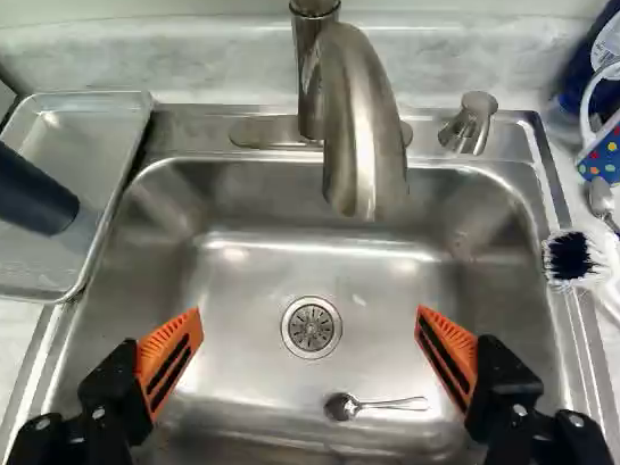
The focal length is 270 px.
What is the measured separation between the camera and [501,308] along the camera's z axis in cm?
35.7

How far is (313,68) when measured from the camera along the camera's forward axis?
257 mm

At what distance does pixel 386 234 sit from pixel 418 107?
0.218m

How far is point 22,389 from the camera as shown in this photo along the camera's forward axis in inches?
10.86

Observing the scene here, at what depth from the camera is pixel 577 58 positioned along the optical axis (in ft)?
1.127

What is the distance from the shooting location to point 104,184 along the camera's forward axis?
15.02 inches

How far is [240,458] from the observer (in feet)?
1.261

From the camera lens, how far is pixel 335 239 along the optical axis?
1.779 feet

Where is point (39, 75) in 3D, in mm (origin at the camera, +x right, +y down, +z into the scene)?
(-429, -249, 429)

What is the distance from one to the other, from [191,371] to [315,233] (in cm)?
33.9

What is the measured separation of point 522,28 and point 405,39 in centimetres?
13.9

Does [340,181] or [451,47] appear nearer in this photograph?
[340,181]

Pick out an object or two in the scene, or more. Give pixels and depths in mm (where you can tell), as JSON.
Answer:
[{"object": "metal tray", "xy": [57, 139], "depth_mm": 432}, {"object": "white brush", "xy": [613, 280], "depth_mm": 261}, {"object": "sink", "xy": [256, 298], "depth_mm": 519}, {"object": "dark cup", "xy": [0, 172], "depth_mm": 272}, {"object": "bottle", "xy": [613, 35]}, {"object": "drain", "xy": [312, 329], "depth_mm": 502}]

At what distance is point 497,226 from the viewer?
0.379 meters

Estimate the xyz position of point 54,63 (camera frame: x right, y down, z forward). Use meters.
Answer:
(-0.387, -0.256, 0.411)

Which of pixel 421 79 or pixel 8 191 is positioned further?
pixel 421 79

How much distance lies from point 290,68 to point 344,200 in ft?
1.068
